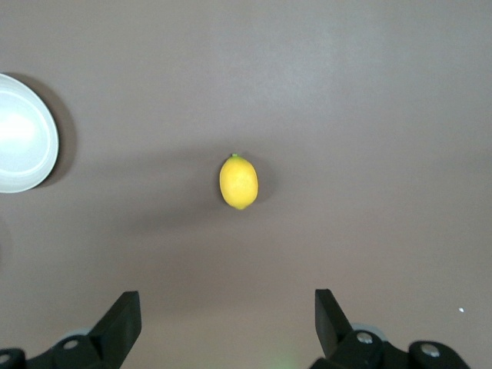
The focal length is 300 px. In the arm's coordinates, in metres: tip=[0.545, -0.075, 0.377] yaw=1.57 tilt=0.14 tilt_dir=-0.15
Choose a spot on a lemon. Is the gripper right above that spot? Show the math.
Lemon: at (239, 182)
Spot straight below the gripper: (243, 173)
Offset right in the image ≈ -0.005 m
Offset up in the image ≈ -0.013 m
Image right, in the arm's axes = (cos(yaw), sin(yaw)) = (cos(1.57), sin(1.57)) = (0.001, 1.000)
Image up, in the arm's axes = (-sin(yaw), cos(yaw)) = (-1.000, 0.001)
Move = offset right * image right + offset up * image up = -0.005 * (0.001, 1.000) + (-0.013) * (-1.000, 0.001) = (0.013, -0.005) m
Goal = tip + move = (0.545, -0.075) + (0.013, -0.005) = (0.558, -0.080) m
Distance to move = sqrt(0.013^2 + (-0.005)^2) = 0.014 m
Lined up (within 0.02 m)? 0.014 < 0.02, so yes
